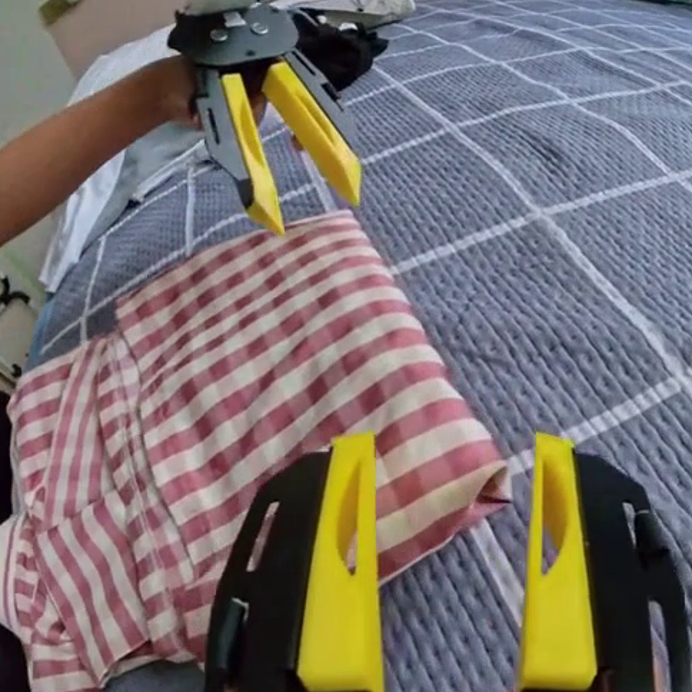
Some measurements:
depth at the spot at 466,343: 243 millimetres
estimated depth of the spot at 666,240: 242 millimetres
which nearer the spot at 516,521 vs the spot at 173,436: the spot at 516,521
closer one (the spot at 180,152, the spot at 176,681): the spot at 176,681
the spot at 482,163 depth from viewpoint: 352 millimetres
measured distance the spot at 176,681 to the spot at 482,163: 468 millimetres
